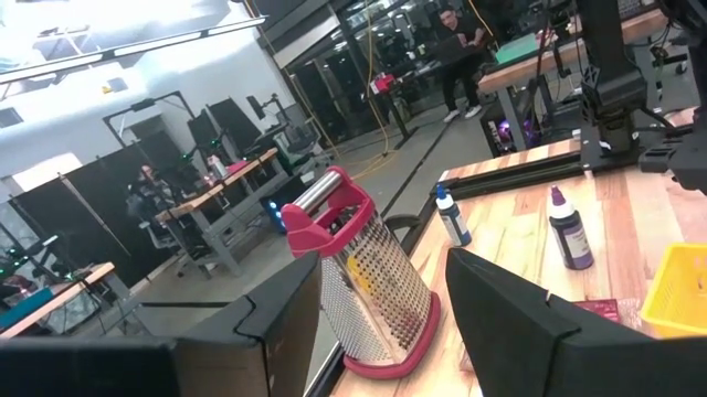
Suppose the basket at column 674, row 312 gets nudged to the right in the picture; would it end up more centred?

No.

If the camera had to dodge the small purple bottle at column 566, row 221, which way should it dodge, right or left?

Left.

